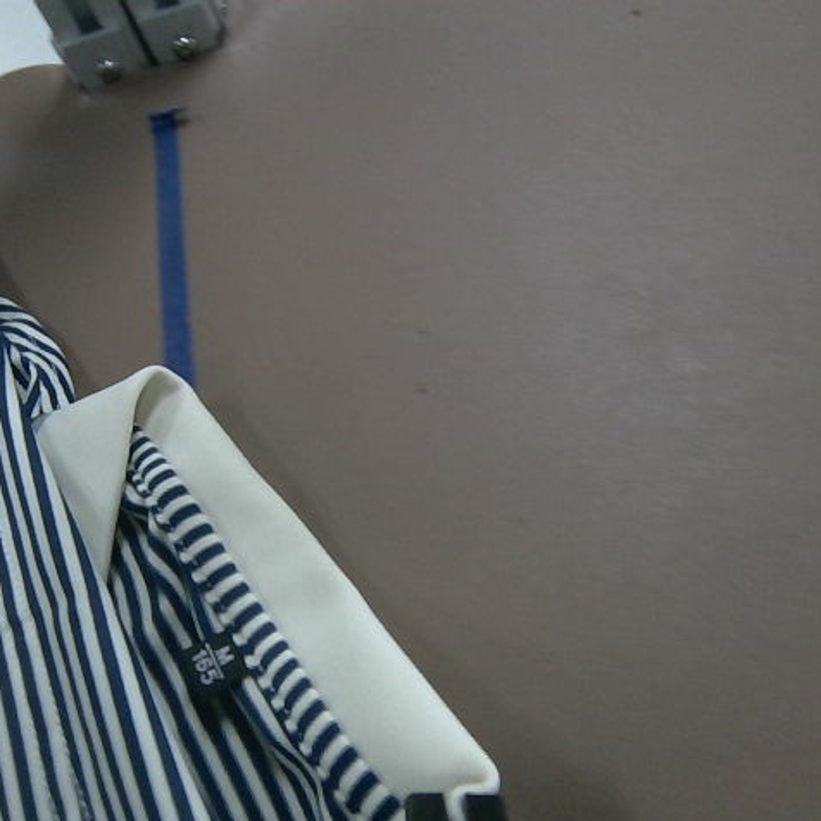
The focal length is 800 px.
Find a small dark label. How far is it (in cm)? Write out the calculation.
Location: (214, 668)
Edge pixels: (202, 642), (222, 690)
Size in the image = sqrt((222 - 202)^2 + (690 - 642)^2) = 52 px
True size ≈ 1.2 cm
Depth = focal length * true size / size in the image = 800 * 1.2 / 52 = 18.5 cm
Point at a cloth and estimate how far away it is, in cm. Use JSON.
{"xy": [57, 561], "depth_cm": 20.9}
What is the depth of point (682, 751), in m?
0.176
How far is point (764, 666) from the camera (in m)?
0.181
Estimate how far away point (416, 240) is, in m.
0.266
